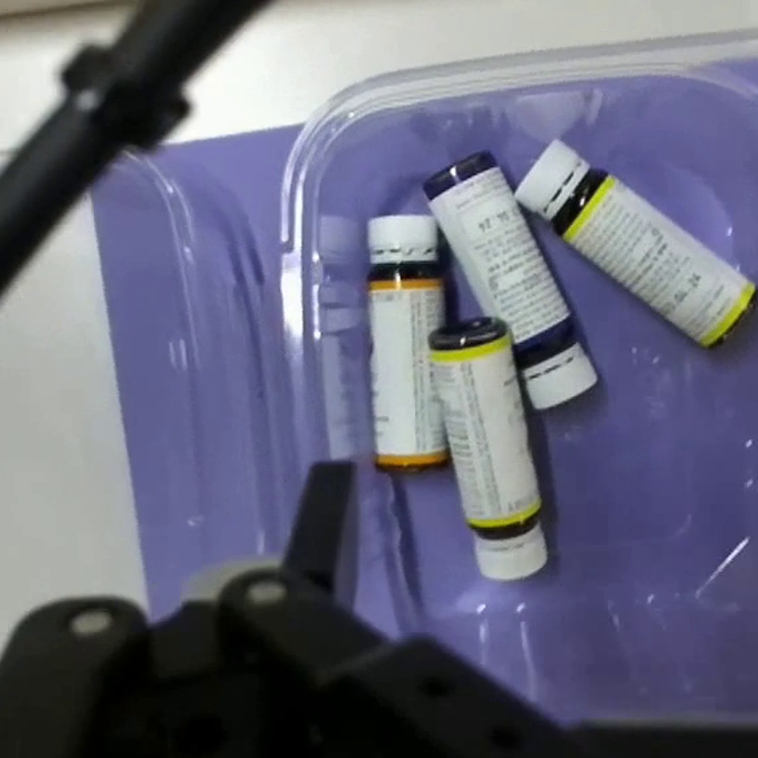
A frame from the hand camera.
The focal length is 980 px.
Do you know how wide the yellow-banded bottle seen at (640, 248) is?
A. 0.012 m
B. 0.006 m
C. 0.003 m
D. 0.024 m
D.
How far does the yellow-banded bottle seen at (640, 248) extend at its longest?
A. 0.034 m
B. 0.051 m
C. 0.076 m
C.
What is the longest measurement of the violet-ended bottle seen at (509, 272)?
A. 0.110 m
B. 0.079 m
B.
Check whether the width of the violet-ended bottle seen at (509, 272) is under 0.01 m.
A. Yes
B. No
B.
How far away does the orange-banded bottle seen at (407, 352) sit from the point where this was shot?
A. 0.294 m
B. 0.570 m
A.
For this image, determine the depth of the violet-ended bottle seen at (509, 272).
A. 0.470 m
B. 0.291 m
B.
